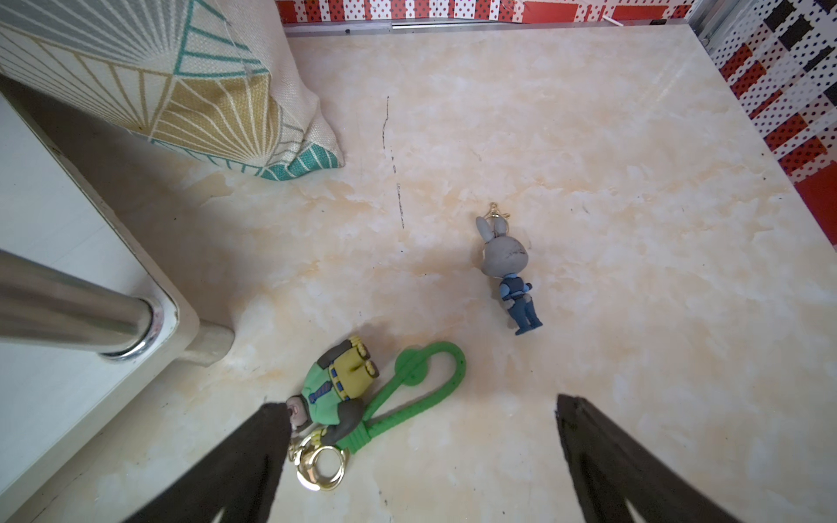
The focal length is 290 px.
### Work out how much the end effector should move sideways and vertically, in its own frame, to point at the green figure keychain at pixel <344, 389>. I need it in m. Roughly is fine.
Left by 0.05 m; down by 0.06 m

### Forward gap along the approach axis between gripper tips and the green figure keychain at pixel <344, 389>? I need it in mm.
Roughly 63 mm

